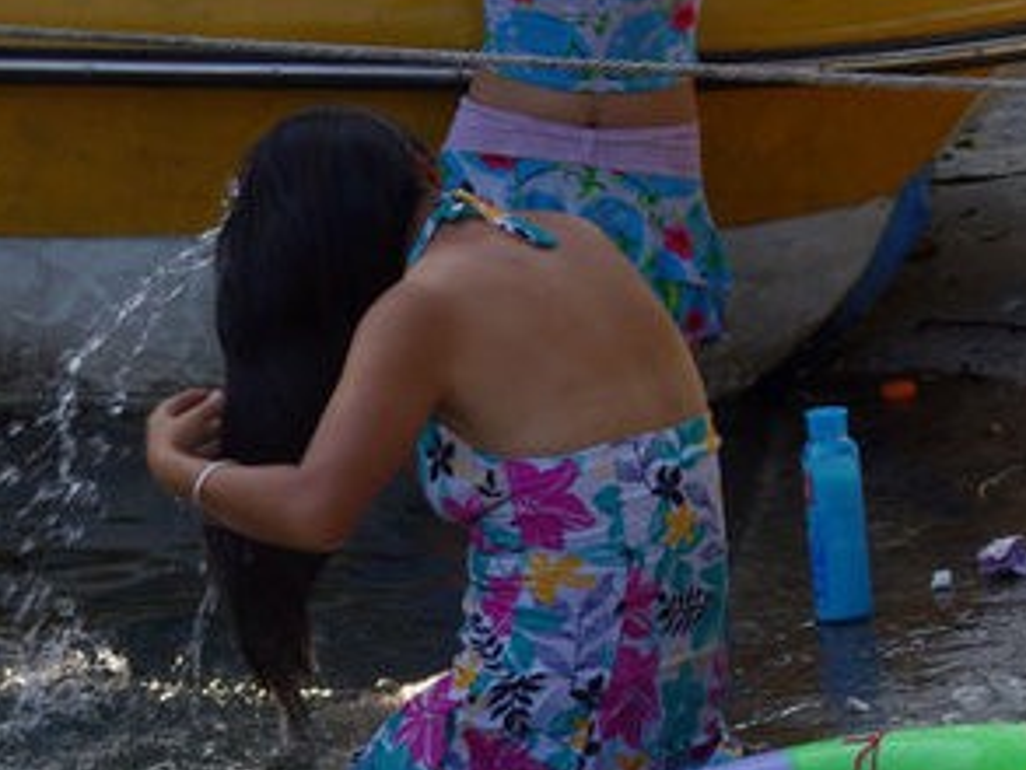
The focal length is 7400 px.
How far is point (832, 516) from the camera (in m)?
11.516
